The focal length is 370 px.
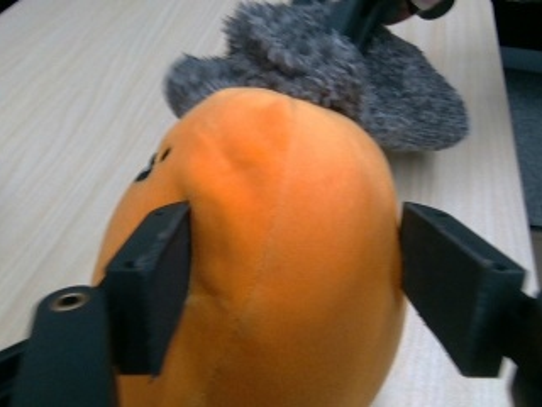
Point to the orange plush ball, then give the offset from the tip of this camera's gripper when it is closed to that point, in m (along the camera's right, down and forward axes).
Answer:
(285, 211), offset (-0.004, -0.006, -0.036)

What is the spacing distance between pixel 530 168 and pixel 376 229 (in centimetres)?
122.4

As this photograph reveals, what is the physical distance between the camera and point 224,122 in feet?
0.288

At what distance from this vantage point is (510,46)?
46.94 inches

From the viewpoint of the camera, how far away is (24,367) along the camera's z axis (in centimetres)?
4.7

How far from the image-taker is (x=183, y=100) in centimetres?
16.0

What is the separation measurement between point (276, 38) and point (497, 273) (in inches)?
3.94

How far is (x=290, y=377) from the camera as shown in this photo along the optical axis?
0.077 meters

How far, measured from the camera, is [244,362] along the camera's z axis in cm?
7.6

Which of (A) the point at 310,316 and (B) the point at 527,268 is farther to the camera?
(B) the point at 527,268

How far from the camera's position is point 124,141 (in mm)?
300

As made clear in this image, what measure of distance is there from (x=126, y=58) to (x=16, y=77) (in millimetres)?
119

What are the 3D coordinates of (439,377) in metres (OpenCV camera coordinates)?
(0.080, 0.082, 0.175)

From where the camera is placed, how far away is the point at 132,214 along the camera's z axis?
3.85 inches

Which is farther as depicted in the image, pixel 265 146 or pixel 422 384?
pixel 422 384

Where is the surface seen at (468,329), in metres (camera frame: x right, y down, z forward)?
(0.037, 0.024, 0.070)
